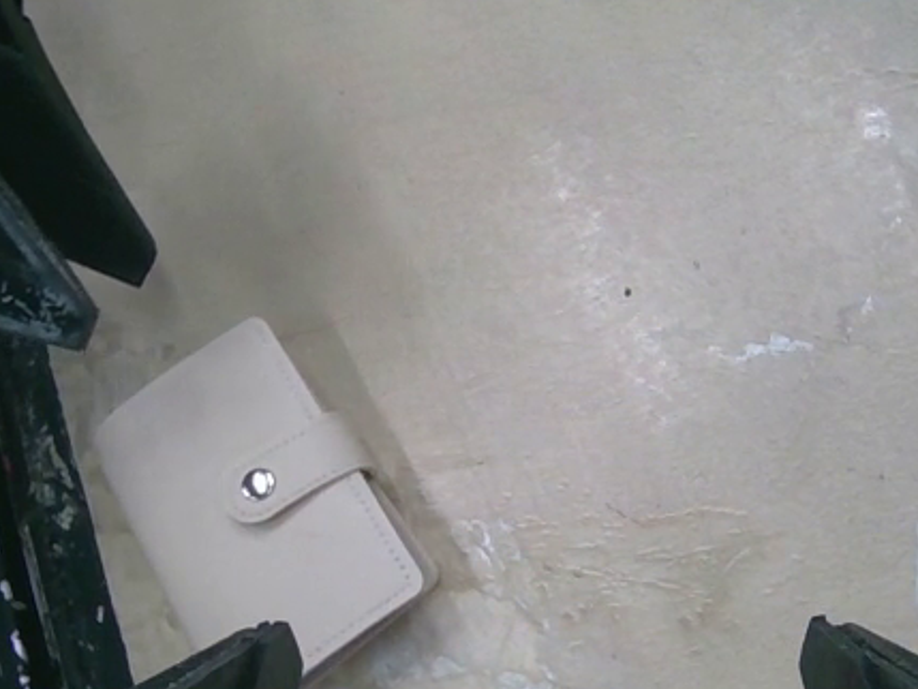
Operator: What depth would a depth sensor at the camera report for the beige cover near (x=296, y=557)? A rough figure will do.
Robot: 27 cm
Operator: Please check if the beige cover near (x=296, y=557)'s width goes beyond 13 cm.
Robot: nope
